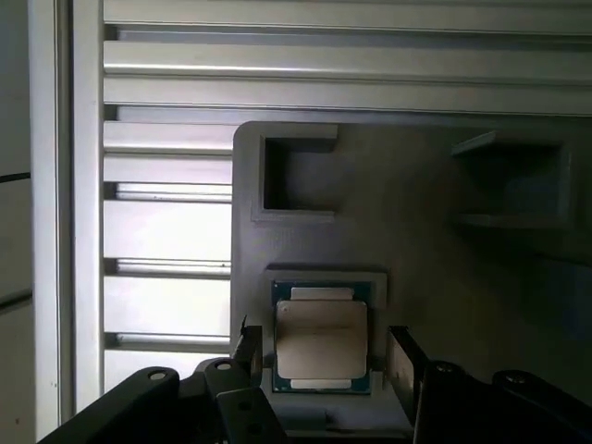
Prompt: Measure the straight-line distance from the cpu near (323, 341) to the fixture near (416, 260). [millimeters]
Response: Roughly 61 mm.

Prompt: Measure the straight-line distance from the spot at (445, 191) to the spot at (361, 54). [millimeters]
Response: Roughly 80 mm.

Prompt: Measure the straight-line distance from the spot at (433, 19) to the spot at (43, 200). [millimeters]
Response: Roughly 217 mm.

